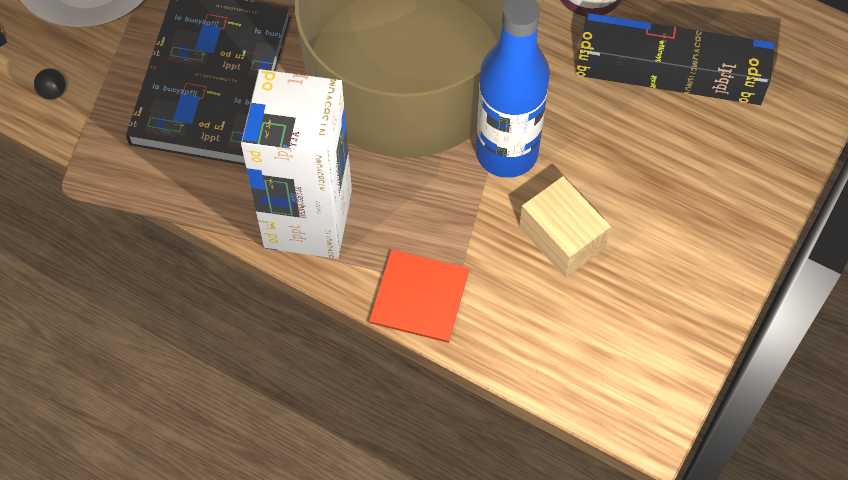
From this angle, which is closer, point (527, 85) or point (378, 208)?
point (527, 85)

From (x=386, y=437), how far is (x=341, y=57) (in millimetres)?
652

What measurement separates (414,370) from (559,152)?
63.7cm

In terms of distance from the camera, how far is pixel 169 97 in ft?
4.661

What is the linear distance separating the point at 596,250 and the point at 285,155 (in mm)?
321

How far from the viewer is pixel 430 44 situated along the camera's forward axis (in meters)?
1.465

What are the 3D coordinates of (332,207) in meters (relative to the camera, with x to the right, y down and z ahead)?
(-0.078, -0.028, 1.276)

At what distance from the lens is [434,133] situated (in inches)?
54.28

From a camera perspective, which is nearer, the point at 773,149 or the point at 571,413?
the point at 571,413

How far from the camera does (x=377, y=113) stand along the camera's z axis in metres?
1.344

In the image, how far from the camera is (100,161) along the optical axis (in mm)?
1412

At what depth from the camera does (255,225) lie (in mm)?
1383

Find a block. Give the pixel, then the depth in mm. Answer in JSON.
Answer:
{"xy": [564, 226], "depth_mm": 1335}

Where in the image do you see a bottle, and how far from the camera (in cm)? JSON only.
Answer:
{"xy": [512, 94], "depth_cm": 127.6}

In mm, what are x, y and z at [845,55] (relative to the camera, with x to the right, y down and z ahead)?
(413, -181, 1466)

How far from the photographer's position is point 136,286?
2.037 meters

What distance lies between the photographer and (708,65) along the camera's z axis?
1.407m

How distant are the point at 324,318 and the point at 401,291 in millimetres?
680

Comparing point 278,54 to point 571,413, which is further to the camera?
point 278,54
